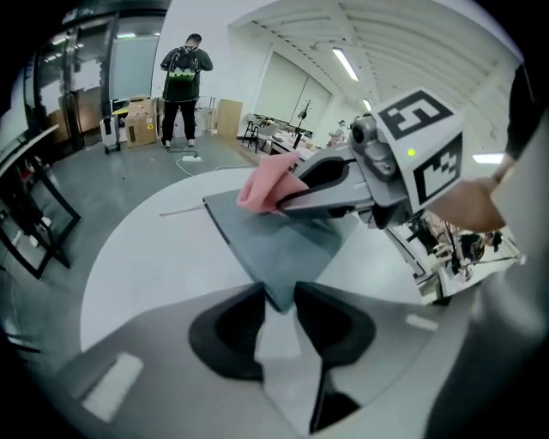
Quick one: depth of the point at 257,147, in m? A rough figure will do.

Depth: 2.89 metres.

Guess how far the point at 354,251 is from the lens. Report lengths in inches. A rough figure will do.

Roughly 7 inches from the viewpoint.

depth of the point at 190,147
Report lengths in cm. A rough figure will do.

That's 161 centimetres.

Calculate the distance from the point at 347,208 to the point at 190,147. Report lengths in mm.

2353 millimetres or so.

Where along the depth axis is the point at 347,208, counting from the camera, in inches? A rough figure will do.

The point at 347,208 sits about 5 inches away.

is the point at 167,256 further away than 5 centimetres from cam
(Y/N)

Y.

